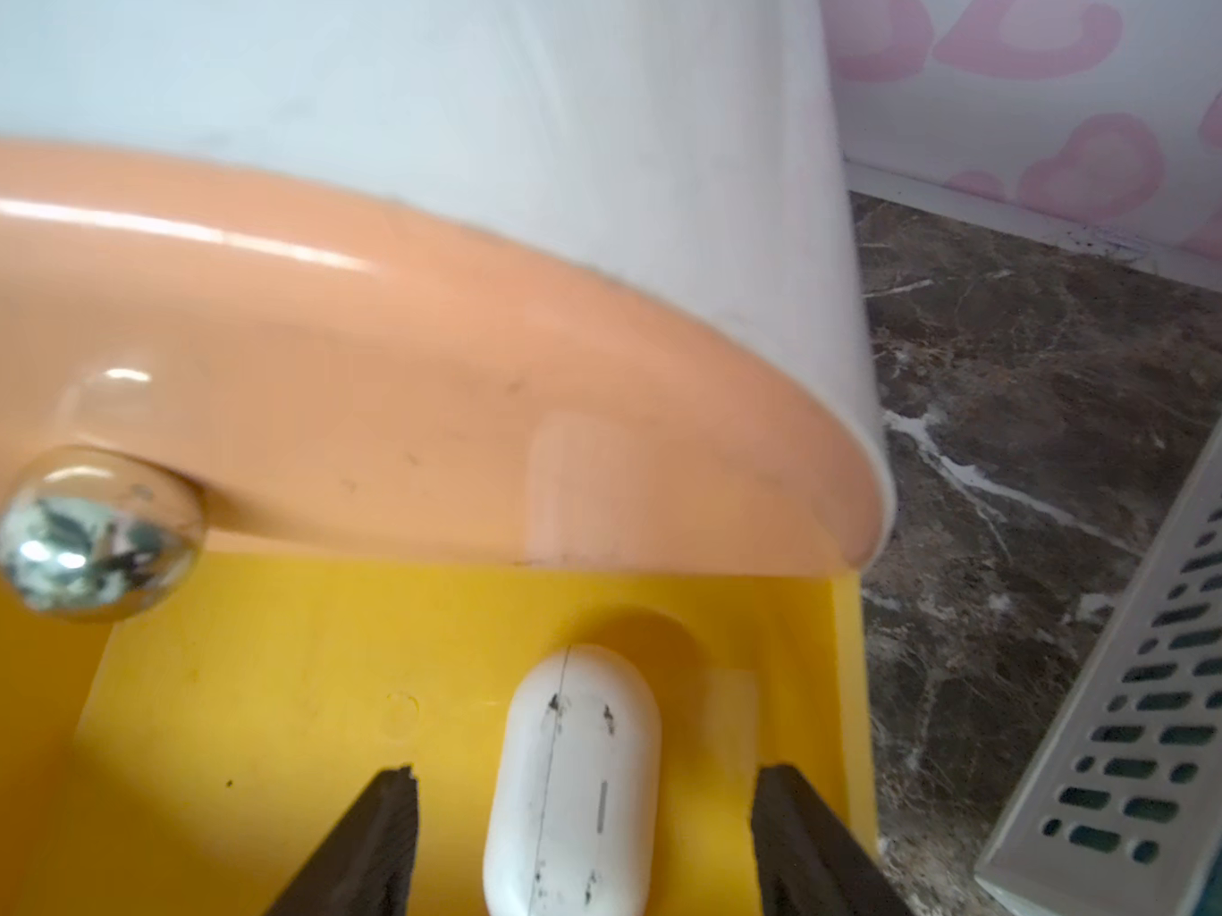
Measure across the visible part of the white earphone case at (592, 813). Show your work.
Real span ~ 3.9 cm
Edge pixels: (492, 805), (654, 818)
Span in pixels = sqrt((654 - 492)**2 + (818 - 805)**2) = 163 px
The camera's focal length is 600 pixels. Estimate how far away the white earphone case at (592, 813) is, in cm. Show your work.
Depth = focal length * real span / span in pixels = 600 * 3.9 / 163 = 14.4 cm
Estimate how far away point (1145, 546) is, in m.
0.259
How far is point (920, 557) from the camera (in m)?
0.269
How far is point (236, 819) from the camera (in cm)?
17.0
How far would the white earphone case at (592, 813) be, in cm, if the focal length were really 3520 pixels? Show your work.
Depth = focal length * real span / span in pixels = 3520 * 3.9 / 163 = 84.2 cm
